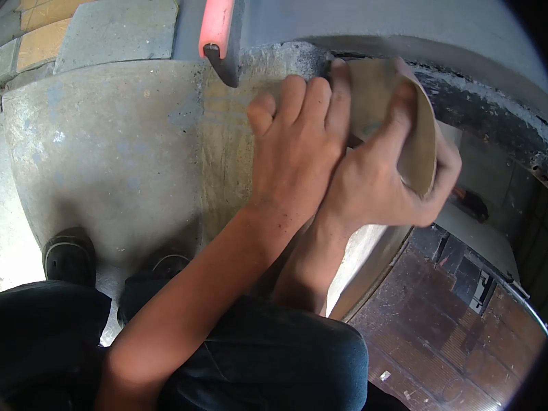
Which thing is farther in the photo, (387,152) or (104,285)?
(104,285)

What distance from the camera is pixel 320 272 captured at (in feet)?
0.679

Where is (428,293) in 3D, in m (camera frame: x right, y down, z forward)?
(0.519, 0.284, 0.513)

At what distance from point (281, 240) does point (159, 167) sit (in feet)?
0.793

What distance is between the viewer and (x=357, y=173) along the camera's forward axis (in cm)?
13.1

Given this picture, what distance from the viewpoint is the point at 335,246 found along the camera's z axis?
185 millimetres

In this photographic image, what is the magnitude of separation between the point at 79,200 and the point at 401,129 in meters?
0.405

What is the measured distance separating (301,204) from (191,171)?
240 millimetres

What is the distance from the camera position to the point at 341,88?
14.7 centimetres

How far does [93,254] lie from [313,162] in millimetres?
387

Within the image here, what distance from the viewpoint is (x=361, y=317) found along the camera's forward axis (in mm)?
572

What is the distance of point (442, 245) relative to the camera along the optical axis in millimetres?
576

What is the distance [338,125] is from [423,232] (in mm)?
726

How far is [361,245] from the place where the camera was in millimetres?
439

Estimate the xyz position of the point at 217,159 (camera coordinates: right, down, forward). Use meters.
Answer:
(-0.077, -0.064, 0.279)

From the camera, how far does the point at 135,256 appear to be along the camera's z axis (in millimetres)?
338

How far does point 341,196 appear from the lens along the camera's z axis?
5.92 inches

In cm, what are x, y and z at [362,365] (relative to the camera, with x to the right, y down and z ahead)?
(7.7, 13.0, 12.4)

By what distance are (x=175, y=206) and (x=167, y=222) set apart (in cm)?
3.6

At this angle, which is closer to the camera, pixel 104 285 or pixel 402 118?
pixel 402 118
